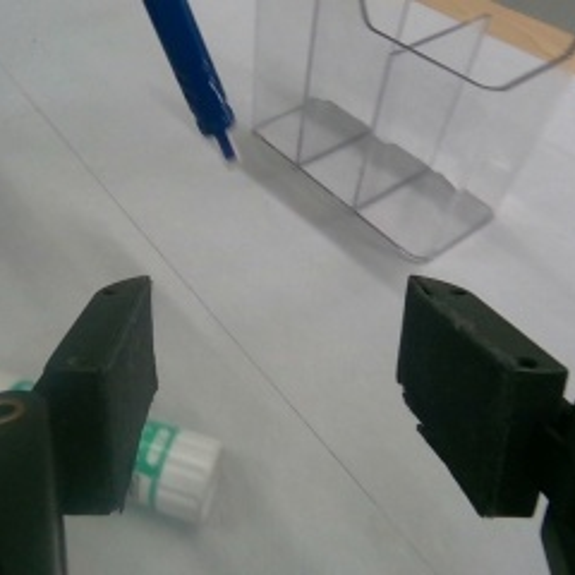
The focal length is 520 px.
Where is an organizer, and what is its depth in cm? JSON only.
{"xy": [403, 97], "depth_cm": 19.2}
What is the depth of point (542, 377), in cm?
6.6
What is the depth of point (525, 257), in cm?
23.4
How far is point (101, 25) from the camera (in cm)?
37.3
